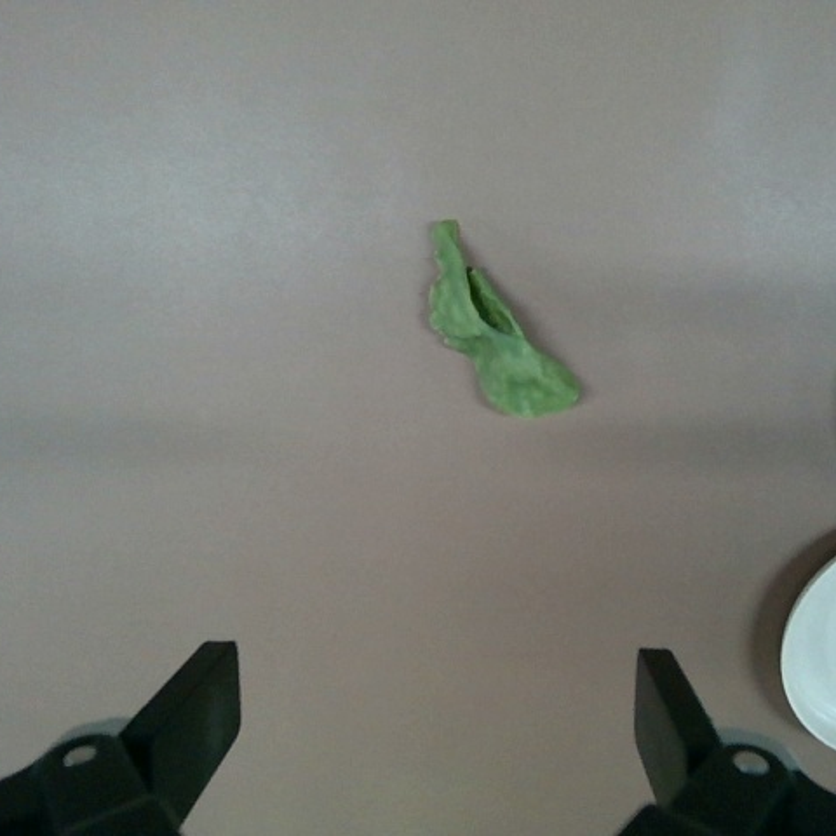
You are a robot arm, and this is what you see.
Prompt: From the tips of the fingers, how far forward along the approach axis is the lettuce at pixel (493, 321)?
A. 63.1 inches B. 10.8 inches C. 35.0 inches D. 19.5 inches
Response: B.

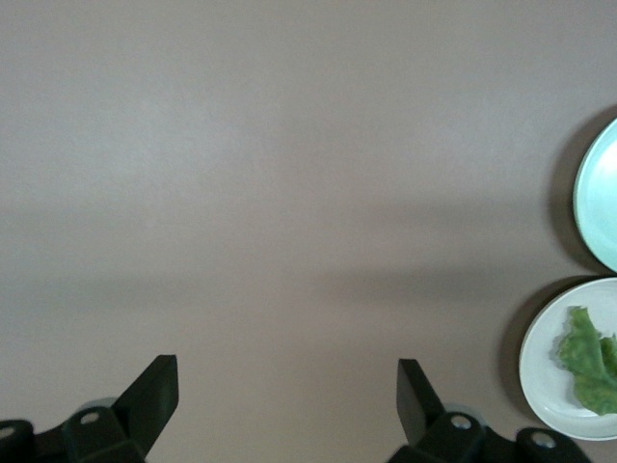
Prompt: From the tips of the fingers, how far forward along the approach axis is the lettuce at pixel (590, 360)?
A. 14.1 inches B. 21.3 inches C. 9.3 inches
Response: C.

